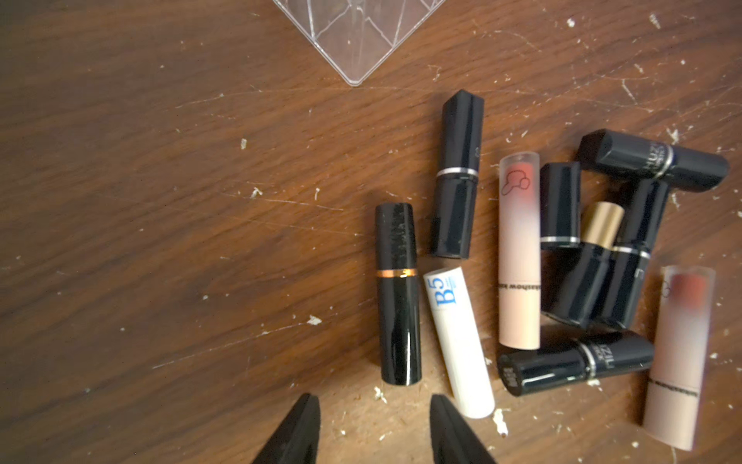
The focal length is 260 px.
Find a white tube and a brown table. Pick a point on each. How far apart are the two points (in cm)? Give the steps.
White tube: at (460, 345), depth ≈ 12.5 cm
Brown table: at (160, 200), depth ≈ 12.8 cm
Offset in the image plane ≈ 16.0 cm
Depth offset = 12.8 − 12.5 = 0.3 cm
Straight-line distance = √(offset in the image plane² + depth offset²) = √(16.0² + 0.3²) = 16.0 cm
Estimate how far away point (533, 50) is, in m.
0.154
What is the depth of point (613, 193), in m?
0.157
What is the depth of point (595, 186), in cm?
15.5
